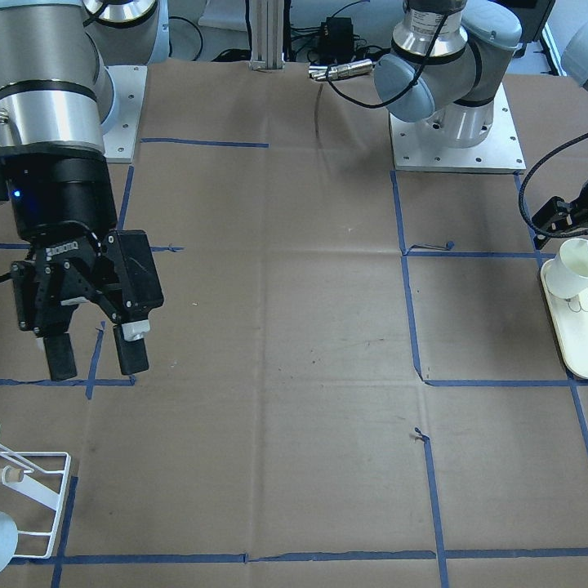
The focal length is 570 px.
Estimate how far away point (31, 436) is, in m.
0.799
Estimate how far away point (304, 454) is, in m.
0.802
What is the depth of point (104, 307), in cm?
42.0
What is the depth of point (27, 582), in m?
0.707
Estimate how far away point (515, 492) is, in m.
0.795
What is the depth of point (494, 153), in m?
1.095
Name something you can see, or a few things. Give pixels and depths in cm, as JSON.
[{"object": "aluminium frame post", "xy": [266, 16], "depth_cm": 109.0}]
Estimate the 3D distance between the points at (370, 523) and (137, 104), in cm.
87.9
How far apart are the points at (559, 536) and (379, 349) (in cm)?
35.5
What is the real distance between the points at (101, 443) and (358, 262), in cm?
49.2
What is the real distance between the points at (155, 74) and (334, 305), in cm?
63.8
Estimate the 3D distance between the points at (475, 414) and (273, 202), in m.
0.499
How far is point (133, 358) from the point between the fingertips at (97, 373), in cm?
5.7
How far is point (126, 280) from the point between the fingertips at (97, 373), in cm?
9.7
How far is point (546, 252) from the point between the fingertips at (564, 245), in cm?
10.9
